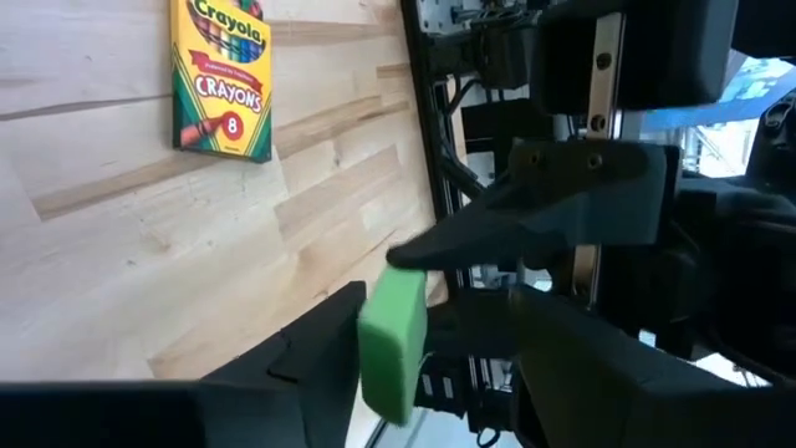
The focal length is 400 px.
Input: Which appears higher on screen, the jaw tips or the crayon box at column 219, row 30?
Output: the crayon box at column 219, row 30
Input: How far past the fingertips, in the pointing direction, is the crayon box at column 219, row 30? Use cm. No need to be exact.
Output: 18 centimetres
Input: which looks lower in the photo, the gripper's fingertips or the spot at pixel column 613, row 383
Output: the spot at pixel column 613, row 383
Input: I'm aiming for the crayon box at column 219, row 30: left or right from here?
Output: left
